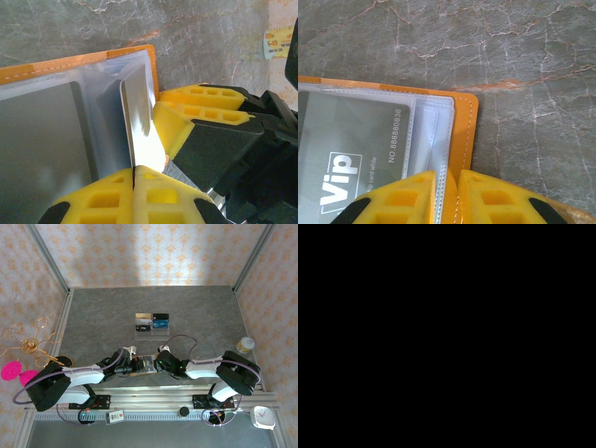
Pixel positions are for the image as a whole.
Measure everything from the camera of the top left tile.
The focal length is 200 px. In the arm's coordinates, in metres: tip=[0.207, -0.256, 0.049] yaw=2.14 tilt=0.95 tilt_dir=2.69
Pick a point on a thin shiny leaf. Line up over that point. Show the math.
Thin shiny leaf: pixel (136, 108)
Spot straight below the gripper: (88, 161)
Offset right in the picture ≈ 0.026 m
Offset up in the picture ≈ 0.031 m
Picture right, in the arm's axes = (cos(yaw), sin(yaw)) = (cos(2.14), sin(2.14)) = (-0.539, 0.842)
Picture up, in the arm's axes = (-sin(yaw), cos(yaw)) = (-0.842, -0.539)
Move = offset right * picture right + offset up * picture up = 0.026 * (-0.539, 0.842) + 0.031 * (-0.842, -0.539) = (-0.040, 0.005) m
Goal = tip + move = (0.207, -0.256) + (-0.040, 0.005) = (0.167, -0.251) m
Distance to move = sqrt((-0.040)^2 + 0.005^2) = 0.040 m
Lined up to begin with (within 0.02 m)? 0.040 >= 0.02, so no
